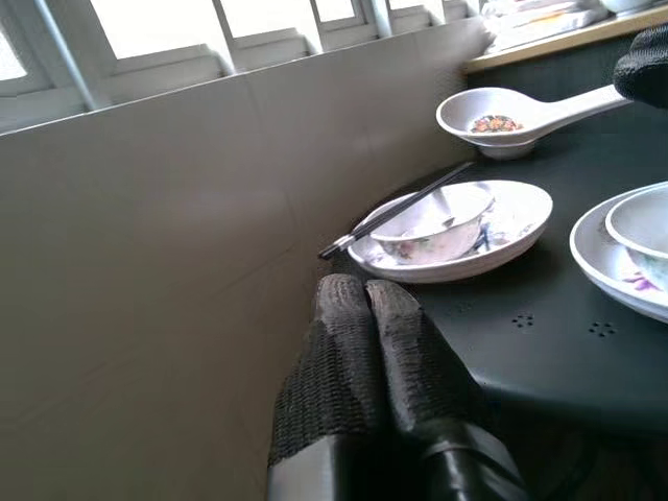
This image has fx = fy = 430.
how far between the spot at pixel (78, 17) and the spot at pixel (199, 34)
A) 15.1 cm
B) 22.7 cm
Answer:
A
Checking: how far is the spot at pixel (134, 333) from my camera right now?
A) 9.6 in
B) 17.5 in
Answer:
B
